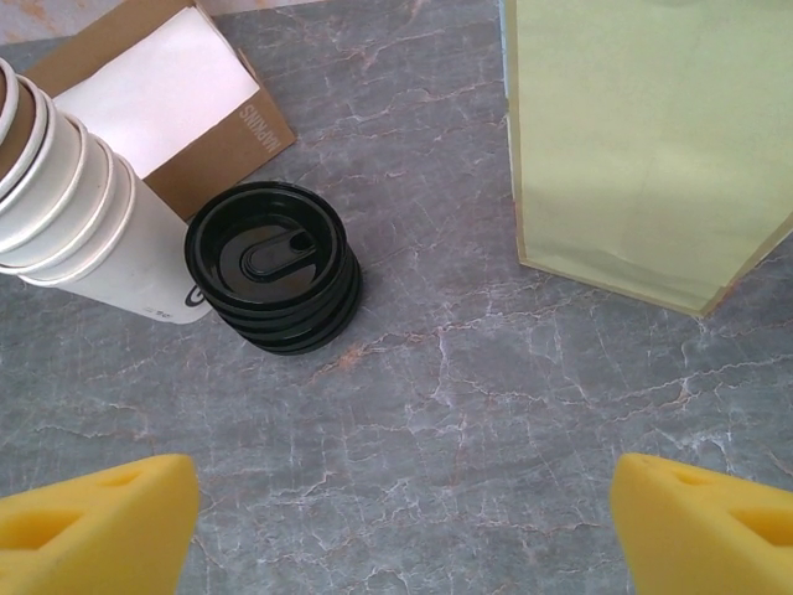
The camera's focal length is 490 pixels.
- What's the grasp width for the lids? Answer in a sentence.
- The lids are roughly 8.8 cm across.
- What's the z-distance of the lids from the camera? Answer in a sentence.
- The scene depth at the lids is 28.7 cm.
